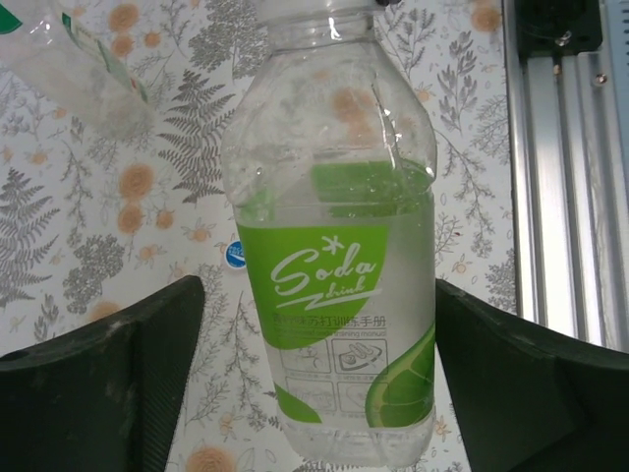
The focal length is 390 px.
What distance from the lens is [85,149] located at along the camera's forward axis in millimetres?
426

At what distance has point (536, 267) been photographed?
0.324 meters

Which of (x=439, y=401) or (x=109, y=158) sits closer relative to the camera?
(x=439, y=401)

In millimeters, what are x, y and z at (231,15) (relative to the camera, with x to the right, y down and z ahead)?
(-90, -252, 434)

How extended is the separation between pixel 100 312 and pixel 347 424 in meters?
0.342

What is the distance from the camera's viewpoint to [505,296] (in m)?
0.323

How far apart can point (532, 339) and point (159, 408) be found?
9.6 cm

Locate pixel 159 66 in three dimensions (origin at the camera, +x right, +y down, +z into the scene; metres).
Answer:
(-0.172, -0.194, 0.434)

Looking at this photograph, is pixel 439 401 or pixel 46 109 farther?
pixel 46 109

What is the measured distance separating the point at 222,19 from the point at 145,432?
1.487ft

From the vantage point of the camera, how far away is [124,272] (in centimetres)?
38.5

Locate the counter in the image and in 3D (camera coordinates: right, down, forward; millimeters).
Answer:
[88, 246], at (-231, 10, 398)

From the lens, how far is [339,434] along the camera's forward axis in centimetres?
12.1

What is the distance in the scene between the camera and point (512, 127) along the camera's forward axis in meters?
0.354

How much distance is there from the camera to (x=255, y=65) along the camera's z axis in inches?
16.29

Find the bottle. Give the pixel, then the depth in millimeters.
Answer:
(339, 265), 98 millimeters

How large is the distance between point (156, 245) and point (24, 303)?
0.512ft

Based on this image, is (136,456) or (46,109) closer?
(136,456)

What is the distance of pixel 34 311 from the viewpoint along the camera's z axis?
0.392 m
